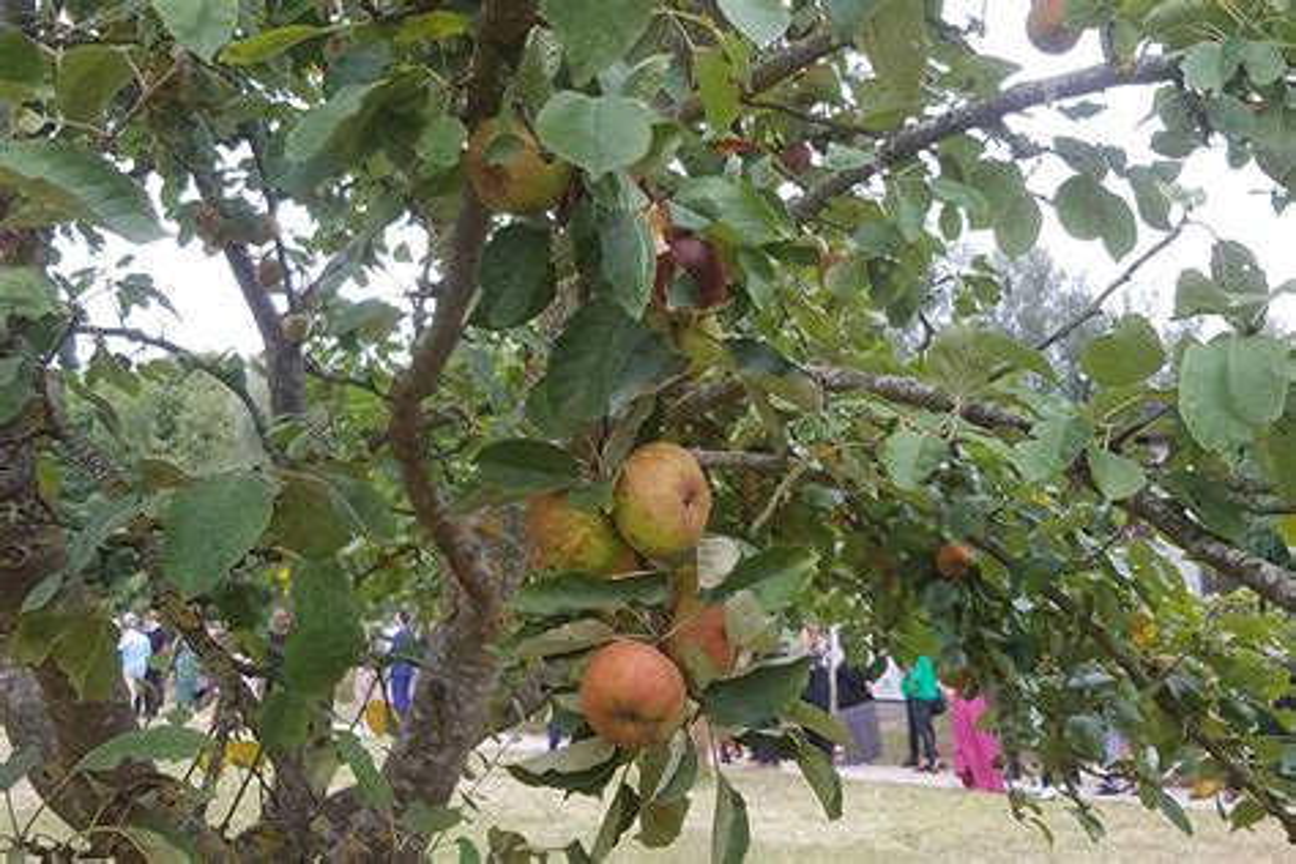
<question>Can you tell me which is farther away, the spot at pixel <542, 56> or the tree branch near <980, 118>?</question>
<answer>The tree branch near <980, 118>.</answer>
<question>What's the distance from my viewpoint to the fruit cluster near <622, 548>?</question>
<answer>1.28m.</answer>
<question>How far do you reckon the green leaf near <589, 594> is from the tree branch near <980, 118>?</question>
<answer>0.70m.</answer>
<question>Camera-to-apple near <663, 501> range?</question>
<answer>1.24m.</answer>
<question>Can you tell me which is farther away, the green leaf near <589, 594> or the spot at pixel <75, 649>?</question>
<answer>The spot at pixel <75, 649>.</answer>
